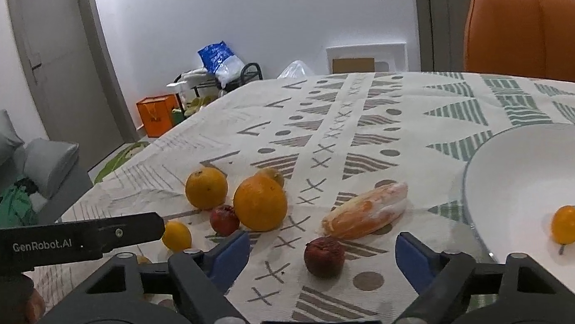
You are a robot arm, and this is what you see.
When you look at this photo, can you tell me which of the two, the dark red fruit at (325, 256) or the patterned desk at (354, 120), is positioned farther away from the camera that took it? the patterned desk
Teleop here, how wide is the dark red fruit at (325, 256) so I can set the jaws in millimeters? approx. 25 mm
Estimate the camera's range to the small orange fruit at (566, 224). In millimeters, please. approx. 149 mm
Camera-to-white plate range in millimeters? approx. 205 mm
